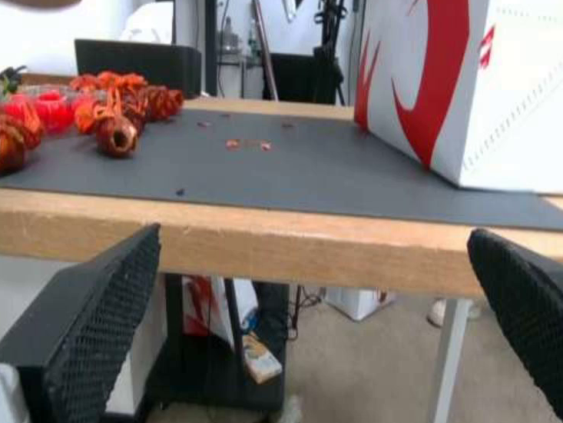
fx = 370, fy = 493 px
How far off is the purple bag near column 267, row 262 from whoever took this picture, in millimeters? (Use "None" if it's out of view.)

None

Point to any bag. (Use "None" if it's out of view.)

column 495, row 58

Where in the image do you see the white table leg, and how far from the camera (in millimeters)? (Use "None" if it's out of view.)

column 445, row 372, 878 millimetres

